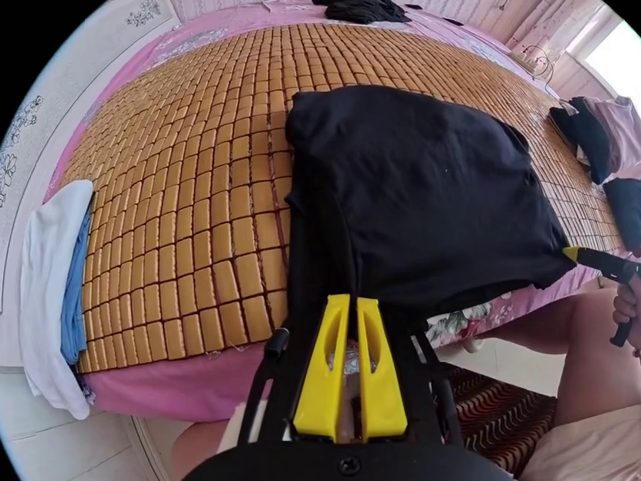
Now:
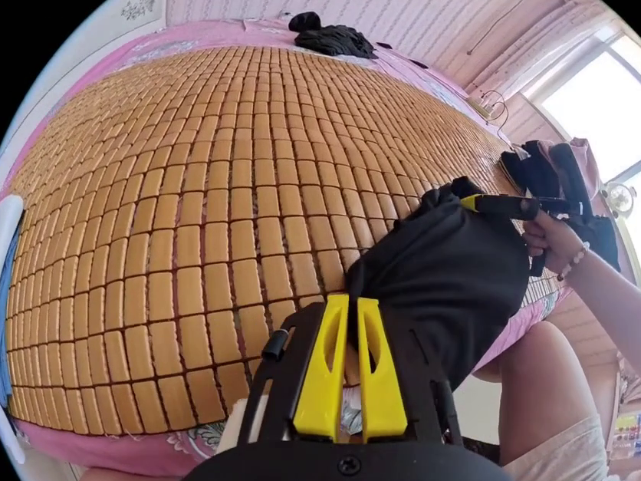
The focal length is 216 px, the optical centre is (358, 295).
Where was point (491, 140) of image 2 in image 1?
[539, 95]
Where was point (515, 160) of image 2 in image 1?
[564, 116]
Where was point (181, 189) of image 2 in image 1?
[269, 151]
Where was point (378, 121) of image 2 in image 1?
[426, 83]
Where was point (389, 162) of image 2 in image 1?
hidden
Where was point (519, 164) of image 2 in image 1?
[568, 120]
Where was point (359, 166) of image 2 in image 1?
hidden
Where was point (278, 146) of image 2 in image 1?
hidden
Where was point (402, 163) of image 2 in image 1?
hidden
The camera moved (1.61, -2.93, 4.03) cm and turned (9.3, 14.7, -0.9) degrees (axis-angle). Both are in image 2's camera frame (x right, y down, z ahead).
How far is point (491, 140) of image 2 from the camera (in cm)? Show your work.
Match in image 1: (539, 95)
Lens distortion: too large to triangulate
Depth ≈ 61.7 cm
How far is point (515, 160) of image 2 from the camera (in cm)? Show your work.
Match in image 1: (564, 116)
Lens distortion: too large to triangulate
Depth ≈ 45.6 cm
